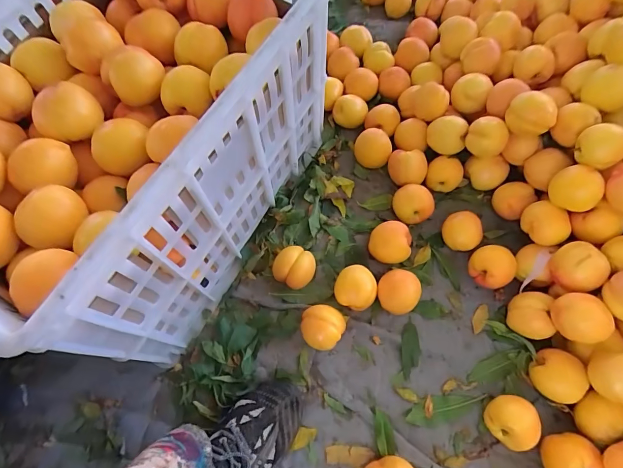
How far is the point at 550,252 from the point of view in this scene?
1.715 ft

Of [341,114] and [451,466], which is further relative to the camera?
[341,114]

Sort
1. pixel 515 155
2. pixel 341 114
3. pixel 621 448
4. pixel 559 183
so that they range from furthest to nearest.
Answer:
pixel 341 114
pixel 515 155
pixel 559 183
pixel 621 448

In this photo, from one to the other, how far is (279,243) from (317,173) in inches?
5.59

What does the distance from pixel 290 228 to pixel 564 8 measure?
1.938 feet

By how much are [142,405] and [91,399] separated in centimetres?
7.3

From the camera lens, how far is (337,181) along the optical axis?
636 millimetres

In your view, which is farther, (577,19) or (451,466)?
(577,19)

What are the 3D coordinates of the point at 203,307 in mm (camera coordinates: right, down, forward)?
(-167, 113, 560)

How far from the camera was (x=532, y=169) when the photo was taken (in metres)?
0.57

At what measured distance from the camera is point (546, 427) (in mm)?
484

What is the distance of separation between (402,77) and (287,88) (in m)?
0.30

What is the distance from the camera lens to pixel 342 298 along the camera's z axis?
0.54 metres

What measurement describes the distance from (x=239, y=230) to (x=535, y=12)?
2.117ft

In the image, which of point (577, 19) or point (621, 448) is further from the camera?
point (577, 19)

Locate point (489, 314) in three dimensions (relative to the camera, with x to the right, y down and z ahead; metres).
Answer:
(0.267, 0.120, 0.546)

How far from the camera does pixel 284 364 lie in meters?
0.53

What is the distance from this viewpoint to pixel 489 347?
1.732 ft

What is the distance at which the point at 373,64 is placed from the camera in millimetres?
739

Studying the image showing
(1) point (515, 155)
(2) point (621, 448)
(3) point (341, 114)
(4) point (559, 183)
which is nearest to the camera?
(2) point (621, 448)

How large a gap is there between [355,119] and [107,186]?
0.44 m

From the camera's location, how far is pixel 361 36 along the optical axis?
72.6 cm

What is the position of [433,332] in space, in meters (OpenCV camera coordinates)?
(0.181, 0.147, 0.539)
